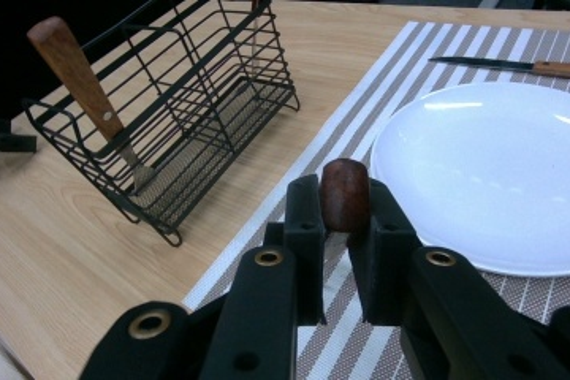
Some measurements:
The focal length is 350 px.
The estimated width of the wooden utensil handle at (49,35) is 1.5 cm.
